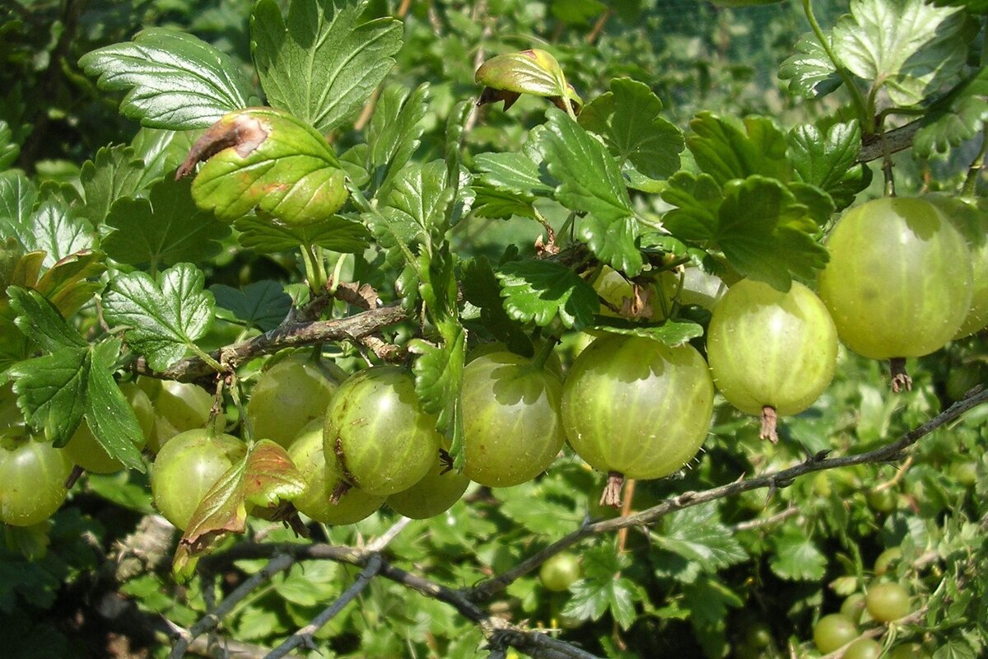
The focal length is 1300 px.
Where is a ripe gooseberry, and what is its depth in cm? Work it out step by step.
Position in the image: (897, 281)
Edge pixels: (893, 198), (899, 387)
Size in the image = sqrt((899 - 893)**2 + (387 - 198)**2) = 189 px
Actual size ~ 2.7 cm
Depth = focal length * actual size / size in the image = 1300 * 2.7 / 189 = 18.6 cm
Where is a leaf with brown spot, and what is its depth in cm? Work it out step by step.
Position in the image: (236, 501)
Edge pixels: (172, 564), (287, 454)
Size in the image = sqrt((287 - 172)**2 + (564 - 454)**2) = 159 px
Actual size ~ 2.4 cm
Depth = focal length * actual size / size in the image = 1300 * 2.4 / 159 = 19.6 cm
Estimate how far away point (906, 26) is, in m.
0.195
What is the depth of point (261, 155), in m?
0.182
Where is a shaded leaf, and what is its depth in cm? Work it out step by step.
Position in the image: (170, 79)
Edge pixels: (79, 61), (251, 95)
Size in the image = sqrt((251 - 79)**2 + (95 - 61)**2) = 175 px
Actual size ~ 2.9 cm
Depth = focal length * actual size / size in the image = 1300 * 2.9 / 175 = 21.5 cm
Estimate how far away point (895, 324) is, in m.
0.184
